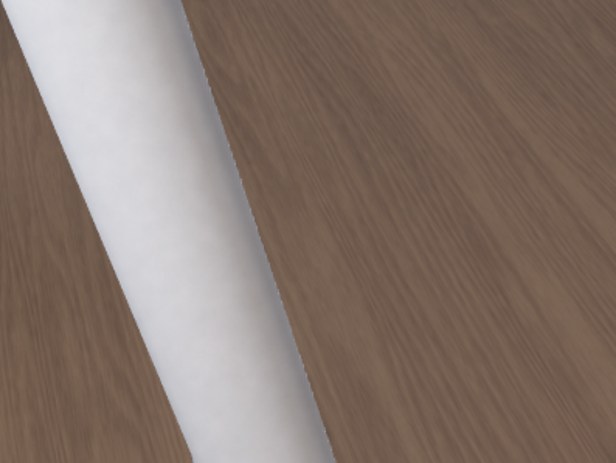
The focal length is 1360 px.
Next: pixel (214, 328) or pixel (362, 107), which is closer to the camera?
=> pixel (214, 328)
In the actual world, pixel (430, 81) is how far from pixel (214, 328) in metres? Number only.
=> 0.92
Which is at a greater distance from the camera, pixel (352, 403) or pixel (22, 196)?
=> pixel (22, 196)
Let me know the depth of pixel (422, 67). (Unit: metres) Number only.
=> 1.38
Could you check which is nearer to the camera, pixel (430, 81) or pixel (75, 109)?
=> pixel (75, 109)
